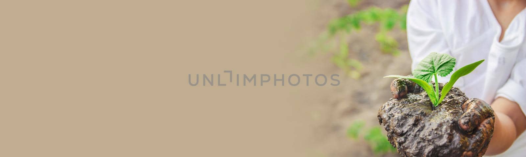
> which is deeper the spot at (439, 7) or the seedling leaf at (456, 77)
the spot at (439, 7)
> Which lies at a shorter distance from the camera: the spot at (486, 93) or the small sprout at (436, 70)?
the small sprout at (436, 70)
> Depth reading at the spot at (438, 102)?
approx. 66.9 centimeters
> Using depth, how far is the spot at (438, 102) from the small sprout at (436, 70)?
approx. 2.9 centimeters
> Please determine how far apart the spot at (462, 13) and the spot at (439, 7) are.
approx. 2.7 centimeters
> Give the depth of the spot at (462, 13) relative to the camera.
approx. 83.0 centimeters
